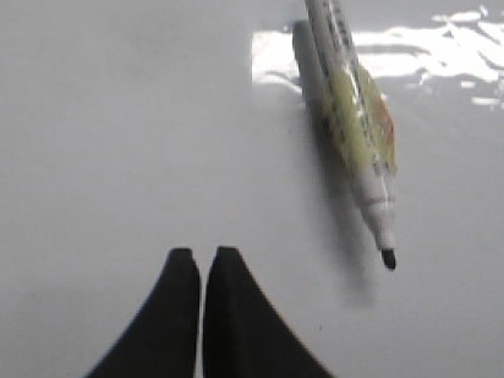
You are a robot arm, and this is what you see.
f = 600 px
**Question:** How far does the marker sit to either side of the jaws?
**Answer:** With respect to the gripper tips, the lateral displacement of the marker is 6.6 cm right.

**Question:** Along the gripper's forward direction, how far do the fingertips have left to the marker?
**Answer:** The gripper's remaining advance to be level with the marker is 13.8 cm.

